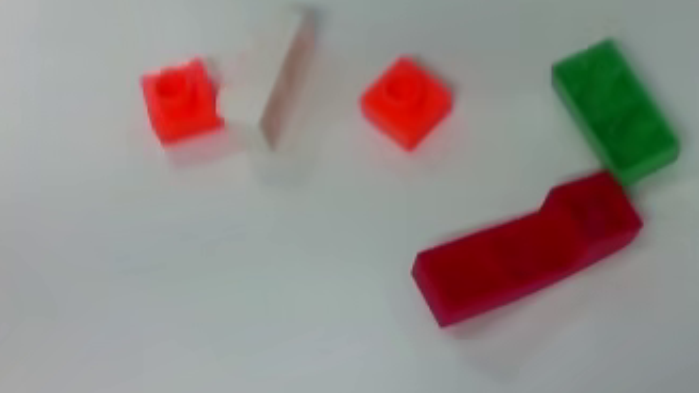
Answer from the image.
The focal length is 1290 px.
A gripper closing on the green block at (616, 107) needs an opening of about 0.017 meters.
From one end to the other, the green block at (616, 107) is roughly 0.033 meters.
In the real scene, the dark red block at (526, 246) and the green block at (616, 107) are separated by 0.039 meters, point to point.
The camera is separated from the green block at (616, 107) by 0.288 meters.
